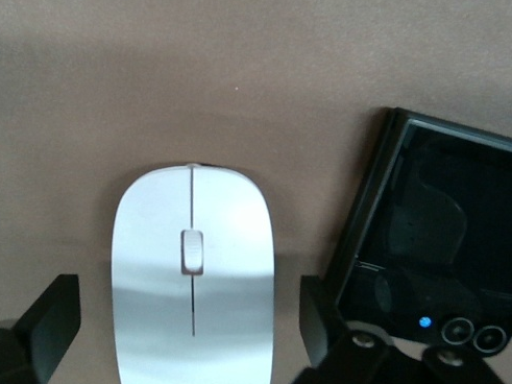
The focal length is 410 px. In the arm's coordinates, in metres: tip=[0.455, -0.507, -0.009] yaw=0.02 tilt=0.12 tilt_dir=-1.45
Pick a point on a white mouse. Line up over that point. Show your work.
White mouse: pixel (192, 287)
Spot straight below the gripper: (189, 302)
Error right in the image: about 0.003 m
Error up in the image: about 0.021 m
Image right, in the arm's axes = (cos(yaw), sin(yaw)) = (cos(0.02), sin(0.02)) = (1.000, 0.020)
Image up, in the arm's axes = (-sin(yaw), cos(yaw)) = (-0.020, 1.000)
Move = error right * image right + error up * image up = 0.003 * (1.000, 0.020) + 0.021 * (-0.020, 1.000) = (0.003, 0.021) m
New position = tip + move = (0.455, -0.507) + (0.003, 0.021) = (0.458, -0.486) m
Length of the move = sqrt(0.003^2 + 0.021^2) = 0.021 m
Lined up already (within 0.02 m)? 0.021 >= 0.02, so no
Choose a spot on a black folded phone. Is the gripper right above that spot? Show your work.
Black folded phone: pixel (446, 229)
Spot straight below the gripper: (189, 302)
Error right in the image: about 0.092 m
Error up in the image: about 0.037 m
Image right, in the arm's axes = (cos(yaw), sin(yaw)) = (cos(0.02), sin(0.02)) = (1.000, 0.020)
Image up, in the arm's axes = (-sin(yaw), cos(yaw)) = (-0.020, 1.000)
Move = error right * image right + error up * image up = 0.092 * (1.000, 0.020) + 0.037 * (-0.020, 1.000) = (0.091, 0.039) m
New position = tip + move = (0.455, -0.507) + (0.091, 0.039) = (0.546, -0.468) m
Length of the move = sqrt(0.091^2 + 0.039^2) = 0.099 m
Lined up (within 0.02 m)? 0.099 >= 0.02, so no
